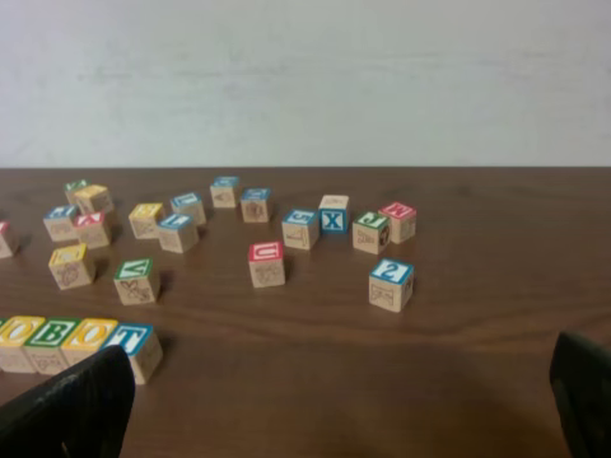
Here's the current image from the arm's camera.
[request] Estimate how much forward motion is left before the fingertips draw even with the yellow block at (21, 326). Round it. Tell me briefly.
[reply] 7 inches ahead.
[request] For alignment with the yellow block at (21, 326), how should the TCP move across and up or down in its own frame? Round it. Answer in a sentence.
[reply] It's 9 inches left and 5 inches down in the gripper's frame.
